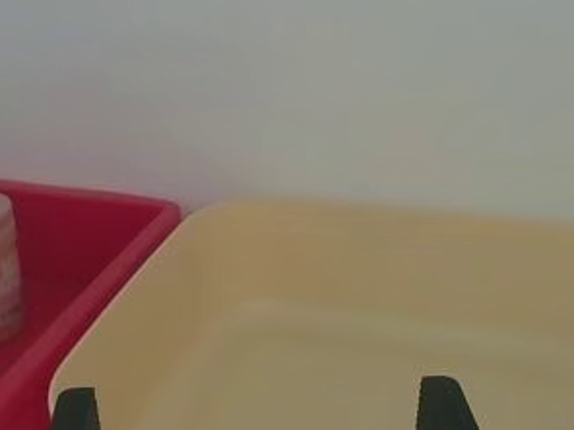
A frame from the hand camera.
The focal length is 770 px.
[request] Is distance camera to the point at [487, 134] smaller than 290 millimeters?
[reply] no
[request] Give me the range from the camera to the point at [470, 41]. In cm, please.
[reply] Depth: 41.0 centimeters.
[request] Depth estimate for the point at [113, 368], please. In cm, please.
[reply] Depth: 33.2 centimeters.
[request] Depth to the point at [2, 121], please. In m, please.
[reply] 0.481 meters.
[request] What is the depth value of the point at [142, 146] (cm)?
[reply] Roughly 47.0 centimeters.
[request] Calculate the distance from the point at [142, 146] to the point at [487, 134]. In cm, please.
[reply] I'd say 20.3 centimeters.
